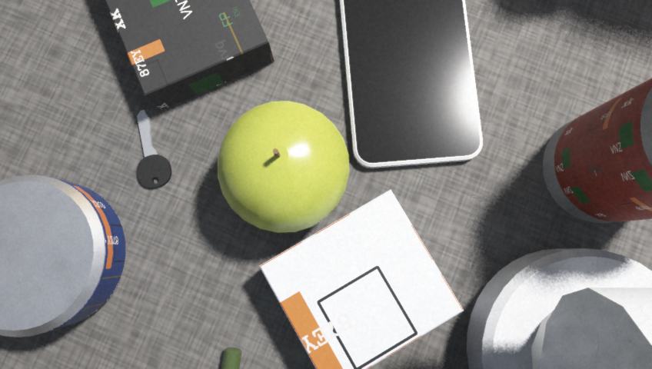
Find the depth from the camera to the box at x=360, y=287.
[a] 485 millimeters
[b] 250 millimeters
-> [b] 250 millimeters
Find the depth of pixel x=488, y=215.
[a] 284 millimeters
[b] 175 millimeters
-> [a] 284 millimeters
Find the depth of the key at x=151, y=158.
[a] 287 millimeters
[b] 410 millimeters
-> [a] 287 millimeters
